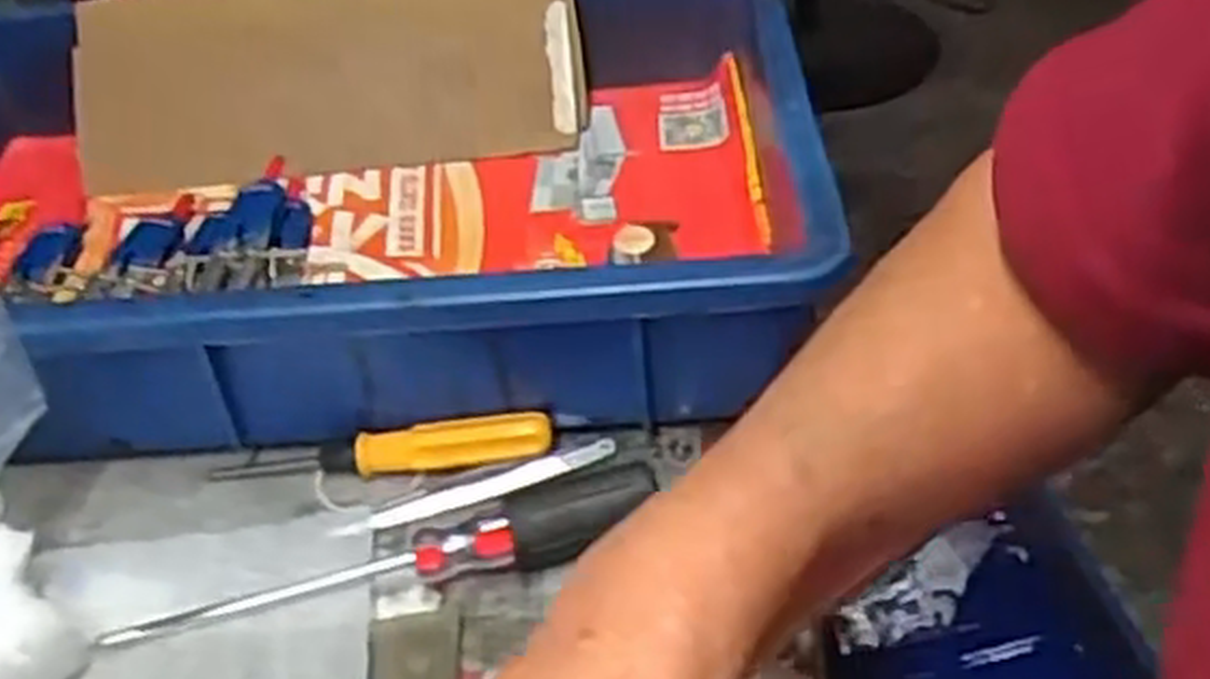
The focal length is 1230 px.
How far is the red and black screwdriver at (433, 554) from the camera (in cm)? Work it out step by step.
Edge pixels: (95, 646), (638, 462)
Real span across the line of sight ≈ 17.8 cm
Span in pixels = √((638 − 95)² + (646 − 462)²) = 573 px
Depth = focal length × real span ÷ span in pixels = 1230 × 17.8 ÷ 573 = 38.2 cm
